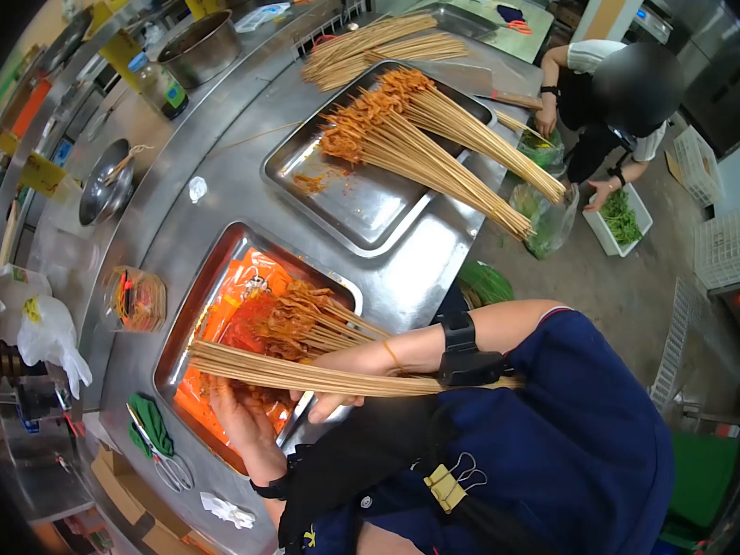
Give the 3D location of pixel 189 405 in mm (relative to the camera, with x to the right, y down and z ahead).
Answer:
(-353, 248, 431)

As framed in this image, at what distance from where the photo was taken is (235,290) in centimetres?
46.3

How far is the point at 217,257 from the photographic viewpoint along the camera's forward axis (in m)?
0.459

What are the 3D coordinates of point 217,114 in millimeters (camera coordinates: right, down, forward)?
(-350, -364, 497)

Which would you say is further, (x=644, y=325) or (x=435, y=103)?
(x=644, y=325)

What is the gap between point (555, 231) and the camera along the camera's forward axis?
3.160ft

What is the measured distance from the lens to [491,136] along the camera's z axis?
390 mm

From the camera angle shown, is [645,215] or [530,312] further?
[645,215]

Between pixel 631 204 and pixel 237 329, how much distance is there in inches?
65.22

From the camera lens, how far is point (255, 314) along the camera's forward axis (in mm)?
462

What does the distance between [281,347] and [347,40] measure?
0.736 meters

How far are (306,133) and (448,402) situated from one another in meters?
0.506

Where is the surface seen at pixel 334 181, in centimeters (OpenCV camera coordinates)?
(-6.5, -17.3, 49.3)

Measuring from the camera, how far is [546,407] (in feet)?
0.544

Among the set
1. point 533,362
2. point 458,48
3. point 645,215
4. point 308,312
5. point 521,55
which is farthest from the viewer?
point 645,215

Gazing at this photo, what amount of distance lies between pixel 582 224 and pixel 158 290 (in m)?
1.519

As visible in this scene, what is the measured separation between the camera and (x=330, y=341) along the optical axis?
39.4 cm

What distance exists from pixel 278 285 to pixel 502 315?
338 millimetres

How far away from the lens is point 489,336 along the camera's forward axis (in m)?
0.286

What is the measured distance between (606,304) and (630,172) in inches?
24.67

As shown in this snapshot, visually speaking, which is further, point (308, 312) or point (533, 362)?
point (308, 312)

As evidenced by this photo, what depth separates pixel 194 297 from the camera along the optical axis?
1.472ft

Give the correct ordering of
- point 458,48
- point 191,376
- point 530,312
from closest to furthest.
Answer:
point 530,312 → point 191,376 → point 458,48
